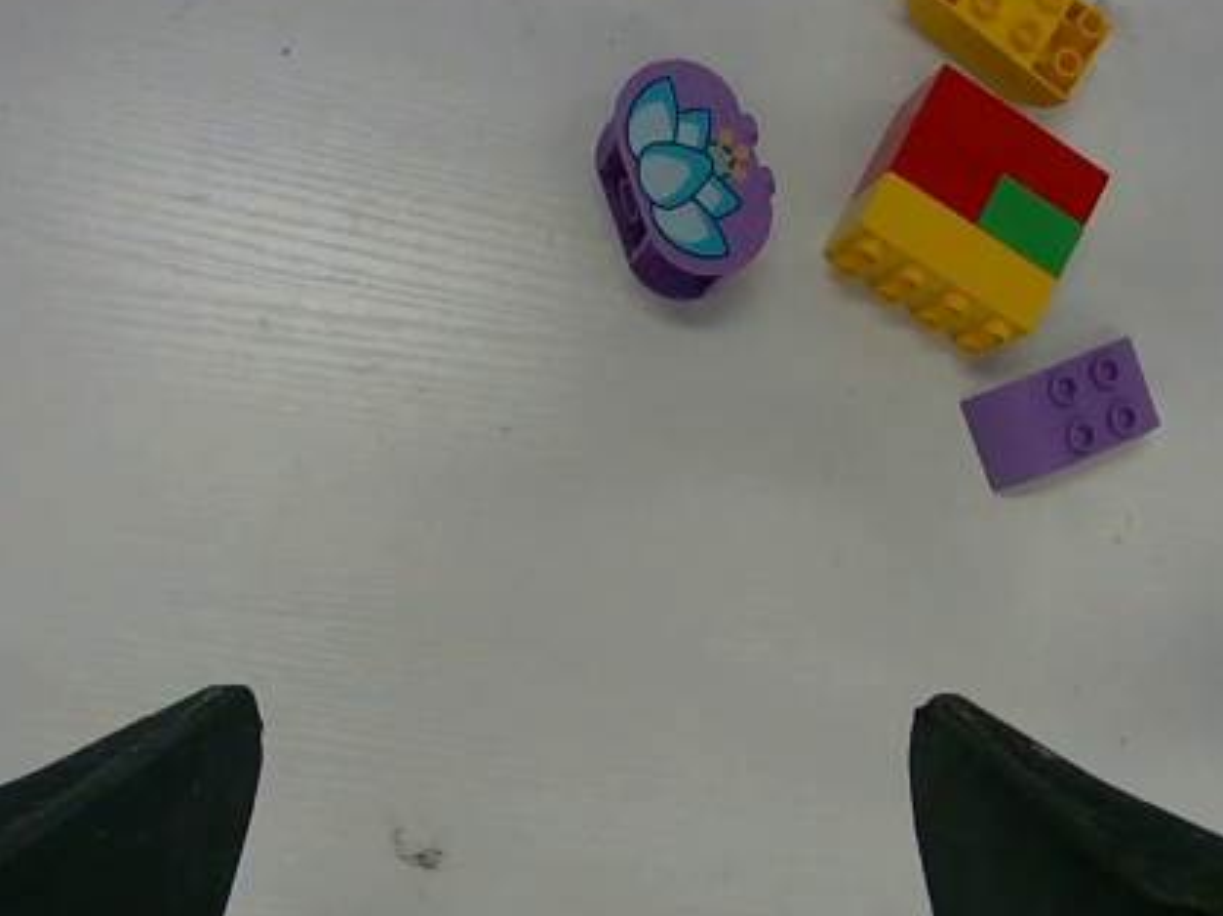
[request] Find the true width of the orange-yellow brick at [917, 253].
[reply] roughly 0.031 m
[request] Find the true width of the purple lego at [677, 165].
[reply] roughly 0.046 m
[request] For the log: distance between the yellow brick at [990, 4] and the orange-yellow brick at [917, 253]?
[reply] roughly 0.089 m
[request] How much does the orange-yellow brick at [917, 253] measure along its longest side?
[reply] roughly 0.065 m
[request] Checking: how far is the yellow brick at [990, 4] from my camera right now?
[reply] roughly 0.353 m
